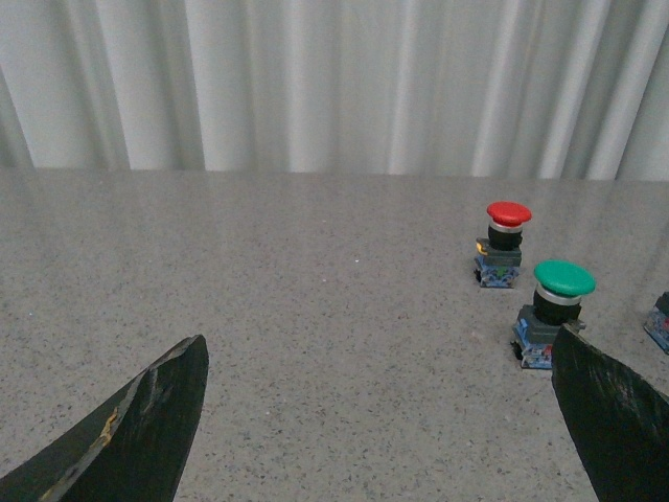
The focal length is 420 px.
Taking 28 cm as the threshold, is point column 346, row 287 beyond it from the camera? Yes.
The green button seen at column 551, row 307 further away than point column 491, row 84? No.
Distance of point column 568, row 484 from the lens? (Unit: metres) 0.228 m.
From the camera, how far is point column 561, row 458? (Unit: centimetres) 24.2 cm.
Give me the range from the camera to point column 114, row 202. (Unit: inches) 22.3 in.
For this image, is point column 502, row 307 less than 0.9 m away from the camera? Yes.
